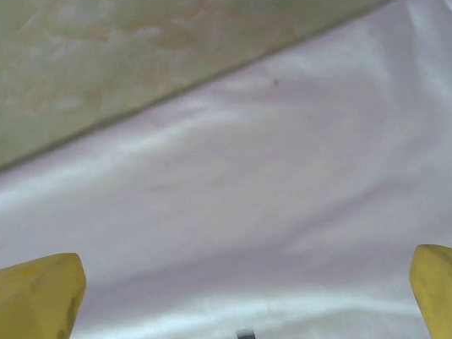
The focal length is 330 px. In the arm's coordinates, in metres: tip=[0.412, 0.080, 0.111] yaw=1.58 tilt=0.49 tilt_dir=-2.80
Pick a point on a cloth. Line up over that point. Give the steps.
Cloth: pixel (265, 203)
Where the gripper would land: (275, 204)
Offset right in the image ≈ -0.005 m
Offset up in the image ≈ 0.000 m
Image right, in the arm's axes = (cos(yaw), sin(yaw)) = (cos(1.58), sin(1.58)) = (-0.009, 1.000)
Image up, in the arm's axes = (-sin(yaw), cos(yaw)) = (-1.000, -0.009)
Move = offset right * image right + offset up * image up = -0.005 * (-0.009, 1.000) + 0.000 * (-1.000, -0.009) = (0.000, -0.005) m
Goal = tip + move = (0.412, 0.080) + (0.000, -0.005) = (0.412, 0.075) m
Length of the move = sqrt(0.000^2 + (-0.005)^2) = 0.005 m
Lined up before the move (within 0.02 m)? 0.005 < 0.02, so yes
